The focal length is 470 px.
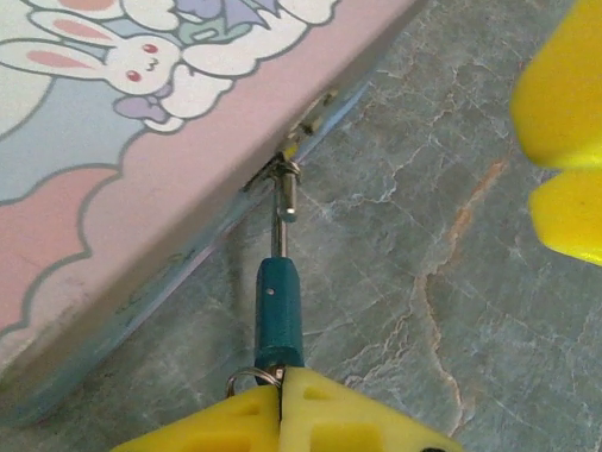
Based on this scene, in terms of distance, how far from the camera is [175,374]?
12.9cm

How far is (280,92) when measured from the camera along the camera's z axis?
0.275 ft

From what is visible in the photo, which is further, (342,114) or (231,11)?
(342,114)

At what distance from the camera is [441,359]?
15.8cm

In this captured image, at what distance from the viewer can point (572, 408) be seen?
6.56 inches

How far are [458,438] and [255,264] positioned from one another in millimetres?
84

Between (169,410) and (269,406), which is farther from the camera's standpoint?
(169,410)

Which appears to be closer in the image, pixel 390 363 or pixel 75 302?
pixel 75 302

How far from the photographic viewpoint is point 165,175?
0.230 feet

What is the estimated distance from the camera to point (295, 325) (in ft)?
0.336

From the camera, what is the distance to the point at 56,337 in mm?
59

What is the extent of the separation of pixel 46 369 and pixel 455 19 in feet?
0.767

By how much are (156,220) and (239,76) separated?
31 mm

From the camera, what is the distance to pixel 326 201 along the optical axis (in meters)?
0.167

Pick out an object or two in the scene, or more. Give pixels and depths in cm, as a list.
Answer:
- padlock [278,309]: 10.3 cm

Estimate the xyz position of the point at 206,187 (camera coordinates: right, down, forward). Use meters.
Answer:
(-0.015, -0.006, 0.072)

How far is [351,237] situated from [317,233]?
0.013 meters

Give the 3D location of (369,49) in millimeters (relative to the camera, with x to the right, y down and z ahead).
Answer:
(15, -38, 102)
